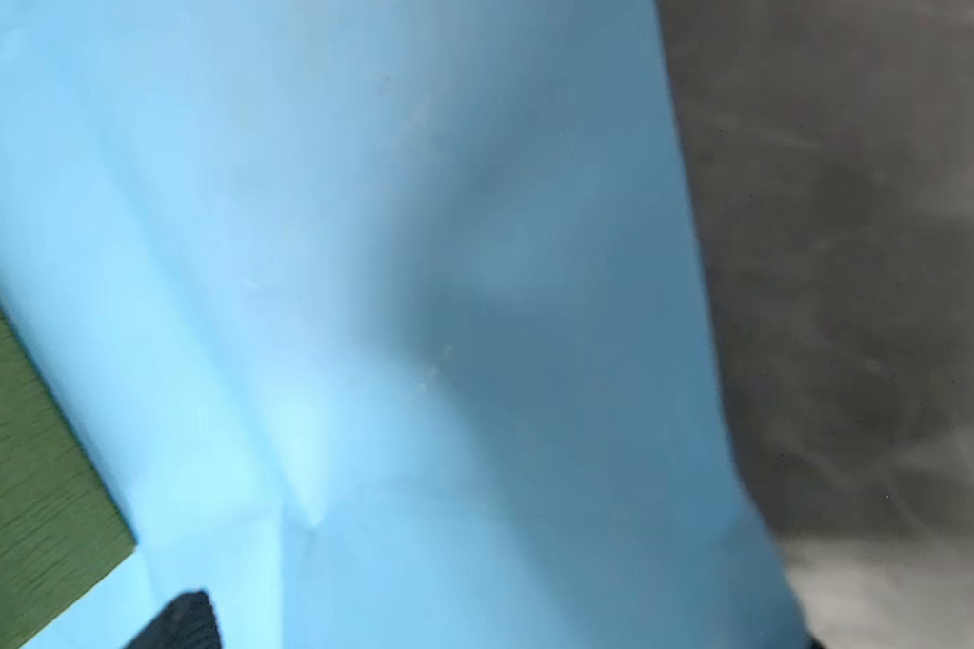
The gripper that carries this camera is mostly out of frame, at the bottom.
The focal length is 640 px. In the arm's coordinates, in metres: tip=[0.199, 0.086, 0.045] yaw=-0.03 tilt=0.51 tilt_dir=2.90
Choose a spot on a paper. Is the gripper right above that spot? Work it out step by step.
Paper: pixel (302, 103)
Spot straight below the gripper: (549, 475)
Error right in the picture ≈ -0.046 m
Error up in the picture ≈ 0.066 m
Picture right, in the arm's axes = (cos(yaw), sin(yaw)) = (cos(-0.03), sin(-0.03)) = (1.000, -0.030)
Picture up, in the arm's axes = (-sin(yaw), cos(yaw)) = (0.030, 1.000)
Move = error right × picture right + error up × picture up = -0.046 × (1.000, -0.030) + 0.066 × (0.030, 1.000) = (-0.044, 0.067) m
Goal = tip + move = (0.199, 0.086) + (-0.044, 0.067) = (0.155, 0.153) m
Distance to move = √((-0.044)² + 0.067²) = 0.080 m
Lined up (within 0.02 m)? 0.080 ≥ 0.02, so no
